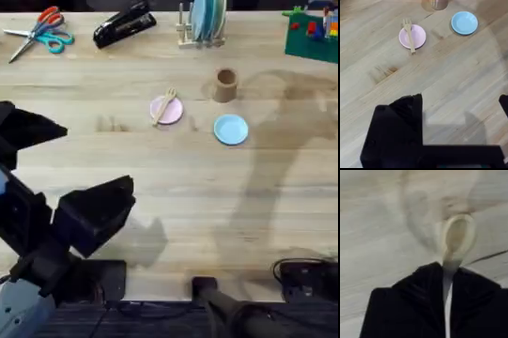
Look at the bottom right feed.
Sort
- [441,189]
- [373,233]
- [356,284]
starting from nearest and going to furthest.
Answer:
1. [441,189]
2. [373,233]
3. [356,284]

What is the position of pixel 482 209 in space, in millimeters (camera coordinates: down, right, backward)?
(-52, 68, -310)

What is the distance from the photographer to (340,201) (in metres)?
0.323

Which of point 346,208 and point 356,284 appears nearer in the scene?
point 346,208

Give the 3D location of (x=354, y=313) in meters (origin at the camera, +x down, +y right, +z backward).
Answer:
(0.079, -0.092, -0.365)

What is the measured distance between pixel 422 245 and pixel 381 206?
67mm

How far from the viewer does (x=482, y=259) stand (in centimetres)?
32.7

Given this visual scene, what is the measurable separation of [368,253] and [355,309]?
0.081m

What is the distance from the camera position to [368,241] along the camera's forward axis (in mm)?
334

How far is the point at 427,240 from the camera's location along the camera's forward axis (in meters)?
0.327

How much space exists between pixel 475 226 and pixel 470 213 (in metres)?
0.017

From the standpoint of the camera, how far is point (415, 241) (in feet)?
1.079

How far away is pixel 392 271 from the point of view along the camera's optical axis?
343mm

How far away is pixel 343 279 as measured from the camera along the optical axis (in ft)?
1.155

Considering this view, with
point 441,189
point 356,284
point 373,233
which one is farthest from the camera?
point 356,284

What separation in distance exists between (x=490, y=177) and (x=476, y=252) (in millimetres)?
91

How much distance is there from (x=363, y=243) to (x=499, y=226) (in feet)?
0.547

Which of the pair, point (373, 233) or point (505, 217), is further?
point (373, 233)

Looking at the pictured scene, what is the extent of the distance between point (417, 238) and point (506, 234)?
0.352 ft

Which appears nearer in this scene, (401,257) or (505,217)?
(505,217)

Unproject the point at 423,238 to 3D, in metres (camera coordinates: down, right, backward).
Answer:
(-0.019, 0.000, -0.327)

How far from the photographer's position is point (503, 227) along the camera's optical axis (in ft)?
1.029

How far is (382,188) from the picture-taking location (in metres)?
0.314
